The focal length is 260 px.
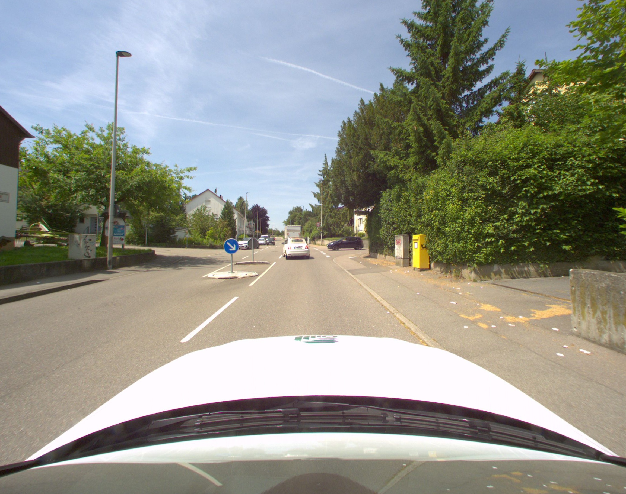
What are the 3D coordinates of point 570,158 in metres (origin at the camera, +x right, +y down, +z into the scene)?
(6.79, -2.31, 6.85)

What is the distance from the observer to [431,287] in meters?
7.06

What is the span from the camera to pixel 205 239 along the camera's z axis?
33192 millimetres

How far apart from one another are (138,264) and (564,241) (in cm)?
1774

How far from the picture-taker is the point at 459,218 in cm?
761

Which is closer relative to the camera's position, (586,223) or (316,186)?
(586,223)

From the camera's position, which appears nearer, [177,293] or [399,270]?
[177,293]

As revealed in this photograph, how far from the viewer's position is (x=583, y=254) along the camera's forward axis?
7.30 meters

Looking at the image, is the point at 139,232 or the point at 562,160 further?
the point at 139,232

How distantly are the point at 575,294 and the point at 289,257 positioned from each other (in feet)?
48.6

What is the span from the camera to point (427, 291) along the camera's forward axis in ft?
21.6

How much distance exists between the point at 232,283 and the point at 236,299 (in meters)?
2.58

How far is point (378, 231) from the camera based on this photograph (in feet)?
46.9

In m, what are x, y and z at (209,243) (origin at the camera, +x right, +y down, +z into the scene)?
(-12.85, -0.45, 32.71)

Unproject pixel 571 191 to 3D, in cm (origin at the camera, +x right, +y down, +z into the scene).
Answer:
(684, -146, 693)

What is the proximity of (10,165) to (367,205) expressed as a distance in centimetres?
1673

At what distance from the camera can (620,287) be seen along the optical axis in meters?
3.07

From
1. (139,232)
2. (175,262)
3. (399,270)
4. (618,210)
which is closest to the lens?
(618,210)

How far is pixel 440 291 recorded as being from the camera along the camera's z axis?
21.4ft

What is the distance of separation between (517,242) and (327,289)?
5399 millimetres

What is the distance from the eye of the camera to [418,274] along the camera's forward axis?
9.02 m

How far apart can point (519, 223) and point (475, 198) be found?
4.24 ft

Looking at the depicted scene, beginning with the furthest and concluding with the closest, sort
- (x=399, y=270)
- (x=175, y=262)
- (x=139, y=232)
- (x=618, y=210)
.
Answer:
1. (x=139, y=232)
2. (x=175, y=262)
3. (x=399, y=270)
4. (x=618, y=210)
